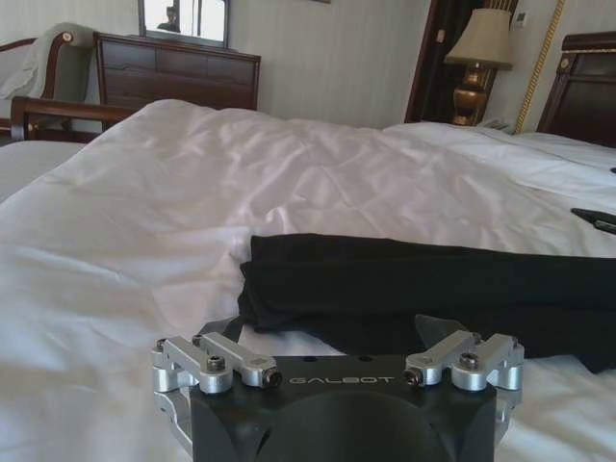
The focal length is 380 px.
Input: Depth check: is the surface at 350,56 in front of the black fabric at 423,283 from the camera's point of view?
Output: no
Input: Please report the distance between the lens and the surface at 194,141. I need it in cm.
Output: 89.0 cm
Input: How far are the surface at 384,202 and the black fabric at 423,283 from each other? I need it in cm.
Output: 35.0 cm
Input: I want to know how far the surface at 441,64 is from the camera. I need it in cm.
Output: 353.0 cm
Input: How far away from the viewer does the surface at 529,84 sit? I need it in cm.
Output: 235.4 cm
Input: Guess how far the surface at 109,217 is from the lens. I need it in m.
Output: 0.423 m
